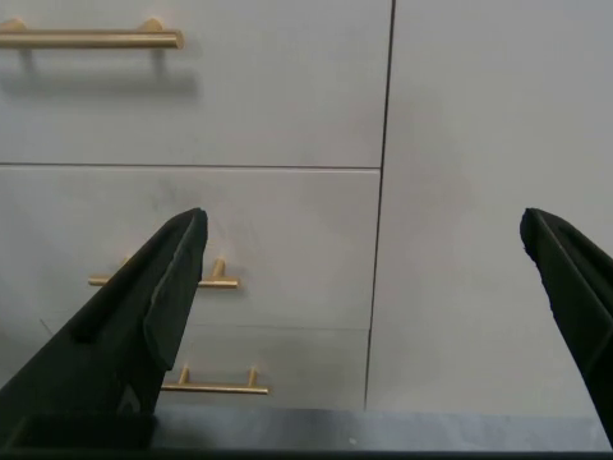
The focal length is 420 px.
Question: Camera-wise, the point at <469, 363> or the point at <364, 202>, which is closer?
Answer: the point at <364, 202>

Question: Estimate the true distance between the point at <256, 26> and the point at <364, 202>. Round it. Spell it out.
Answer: seventeen centimetres

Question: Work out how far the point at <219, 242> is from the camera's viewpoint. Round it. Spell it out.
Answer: forty-two centimetres

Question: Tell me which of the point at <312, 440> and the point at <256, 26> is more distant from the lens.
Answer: the point at <312, 440>

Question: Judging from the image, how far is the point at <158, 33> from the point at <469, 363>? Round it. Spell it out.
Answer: fifty-four centimetres

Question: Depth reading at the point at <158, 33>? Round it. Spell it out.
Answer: twenty-five centimetres

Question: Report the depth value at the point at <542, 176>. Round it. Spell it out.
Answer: thirty-three centimetres

